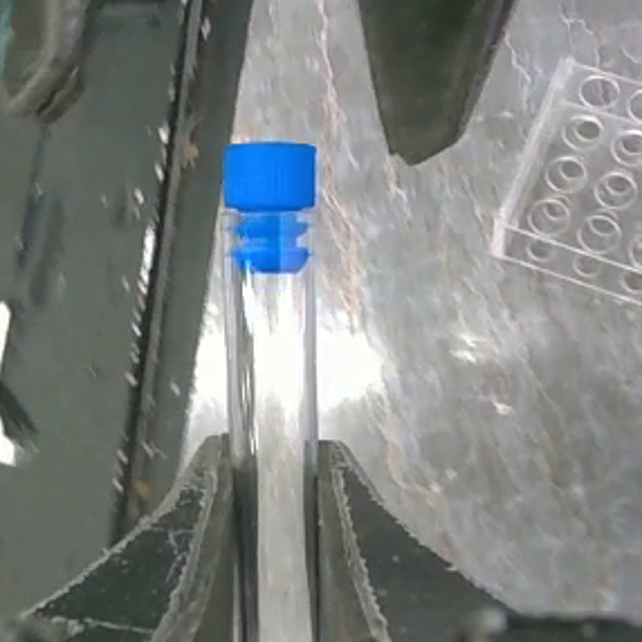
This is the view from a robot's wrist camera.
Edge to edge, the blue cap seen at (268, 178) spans 1.2cm.
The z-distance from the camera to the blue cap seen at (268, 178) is 11.4cm.
